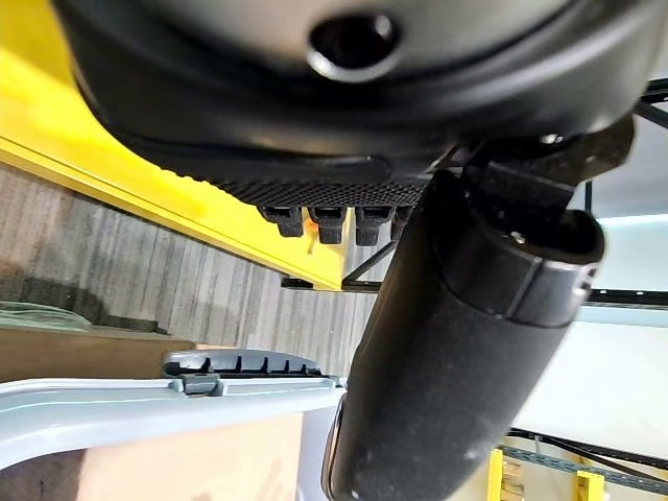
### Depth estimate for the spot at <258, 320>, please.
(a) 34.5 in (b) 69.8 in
(a) 34.5 in

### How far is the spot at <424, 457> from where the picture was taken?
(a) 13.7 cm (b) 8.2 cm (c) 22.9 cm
(b) 8.2 cm

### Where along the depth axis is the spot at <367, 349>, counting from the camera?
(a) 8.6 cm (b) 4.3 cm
(a) 8.6 cm

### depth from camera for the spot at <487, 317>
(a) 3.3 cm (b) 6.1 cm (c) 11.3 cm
(b) 6.1 cm

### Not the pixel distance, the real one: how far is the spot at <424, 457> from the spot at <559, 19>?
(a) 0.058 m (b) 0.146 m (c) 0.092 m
(c) 0.092 m

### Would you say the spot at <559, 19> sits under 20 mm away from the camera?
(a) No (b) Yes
(a) No

